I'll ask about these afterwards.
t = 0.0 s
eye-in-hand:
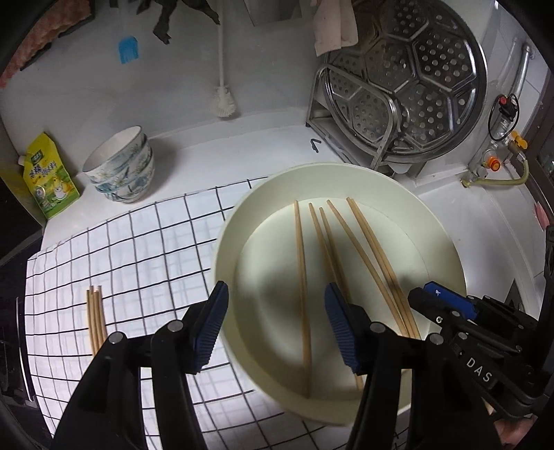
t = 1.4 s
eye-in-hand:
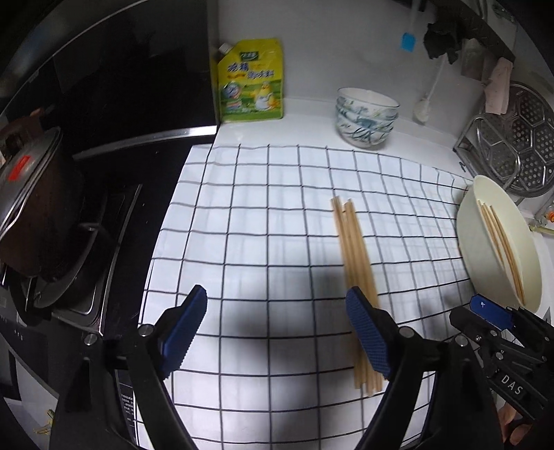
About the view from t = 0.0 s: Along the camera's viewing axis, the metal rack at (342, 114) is 33.8 cm out.
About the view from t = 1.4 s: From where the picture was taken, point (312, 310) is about 20.9 cm away.
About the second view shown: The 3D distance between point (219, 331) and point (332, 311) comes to 11.9 cm.
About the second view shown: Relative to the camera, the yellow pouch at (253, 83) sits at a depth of 33.9 cm.
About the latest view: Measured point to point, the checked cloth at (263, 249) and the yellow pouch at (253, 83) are 32.6 cm apart.
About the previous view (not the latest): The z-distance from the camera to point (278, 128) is 43.4 cm.
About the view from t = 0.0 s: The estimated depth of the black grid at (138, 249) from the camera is 25.7 cm.
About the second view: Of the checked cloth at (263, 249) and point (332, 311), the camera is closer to point (332, 311).
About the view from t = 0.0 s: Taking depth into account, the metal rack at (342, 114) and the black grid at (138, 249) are 41.1 cm apart.
